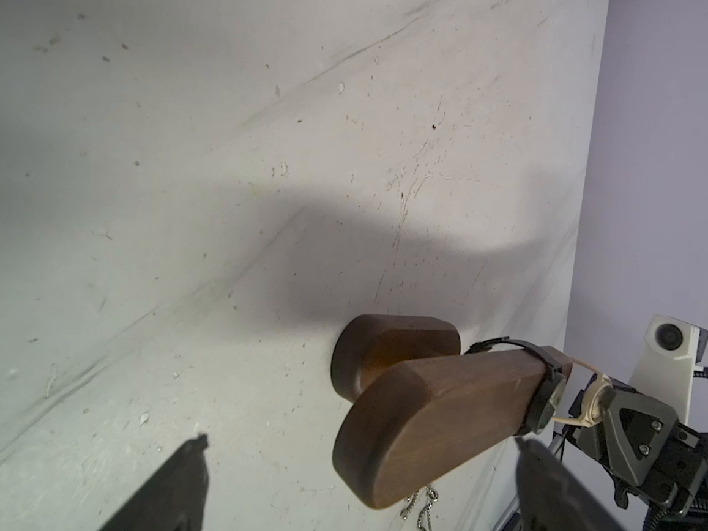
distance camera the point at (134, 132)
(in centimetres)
It's roughly 14.4cm from the lens.
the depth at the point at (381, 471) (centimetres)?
14.4cm from the camera.
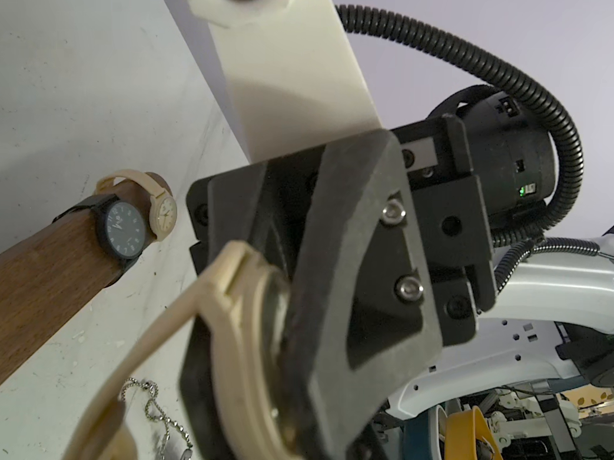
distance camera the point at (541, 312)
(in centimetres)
It's roughly 30.4cm from the lens.
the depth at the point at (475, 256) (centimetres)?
12.7cm from the camera.
